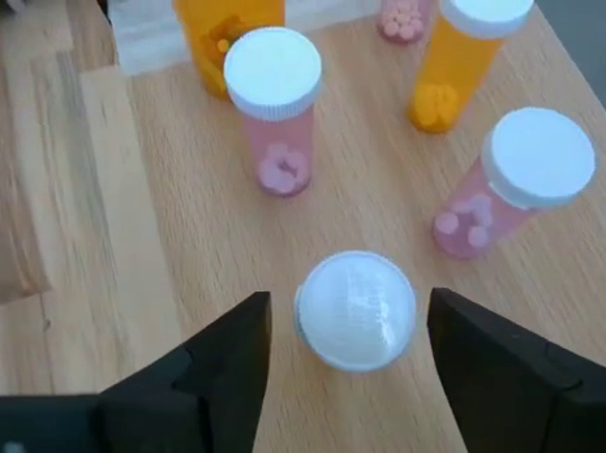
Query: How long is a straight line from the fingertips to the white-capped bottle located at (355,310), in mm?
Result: 19
